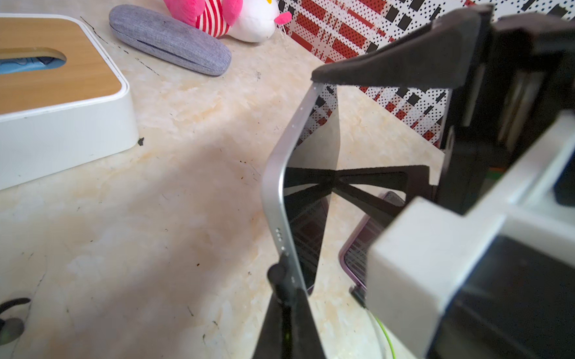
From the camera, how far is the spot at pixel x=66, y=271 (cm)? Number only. 15.6
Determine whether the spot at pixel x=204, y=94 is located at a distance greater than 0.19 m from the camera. Yes
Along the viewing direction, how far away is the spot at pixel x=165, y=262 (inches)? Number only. 7.1
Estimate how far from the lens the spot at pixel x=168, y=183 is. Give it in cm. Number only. 21.8
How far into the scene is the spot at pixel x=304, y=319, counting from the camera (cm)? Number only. 7.6
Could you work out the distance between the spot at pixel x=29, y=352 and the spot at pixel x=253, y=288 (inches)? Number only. 5.5
